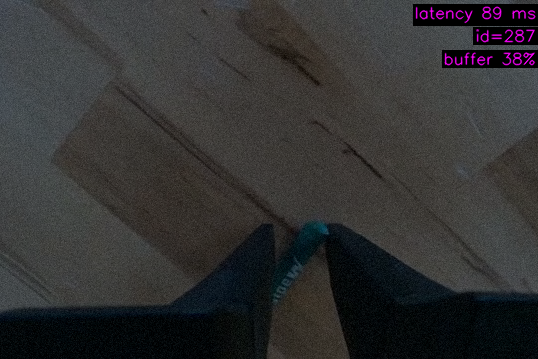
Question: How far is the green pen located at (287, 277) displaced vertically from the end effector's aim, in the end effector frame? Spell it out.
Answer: one centimetre down

